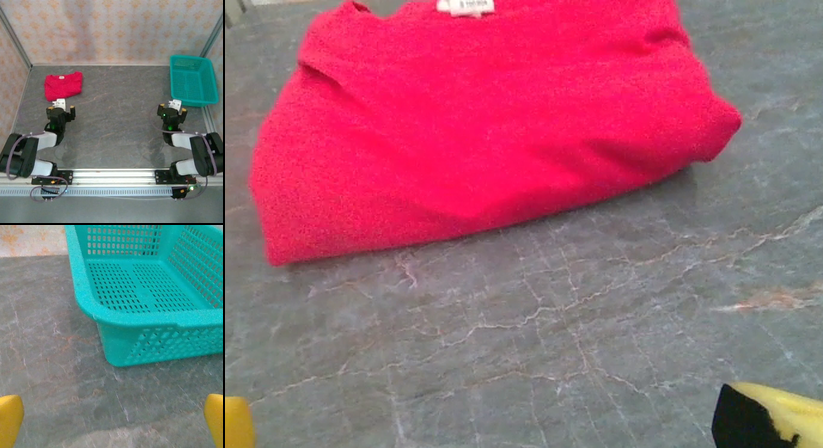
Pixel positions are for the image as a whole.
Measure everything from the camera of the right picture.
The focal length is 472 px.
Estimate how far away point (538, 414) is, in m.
0.17
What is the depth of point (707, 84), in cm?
20.8
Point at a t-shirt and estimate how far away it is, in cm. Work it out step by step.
Pixel: (482, 115)
Endpoints: (255, 146), (702, 63)
Size in pixels = sqrt((702 - 255)^2 + (146 - 63)^2) = 455 px
Actual size: about 21.4 cm
Distance from the camera = focal length * actual size / size in pixels = 472 * 21.4 / 455 = 22.2 cm
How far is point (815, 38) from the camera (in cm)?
29.2
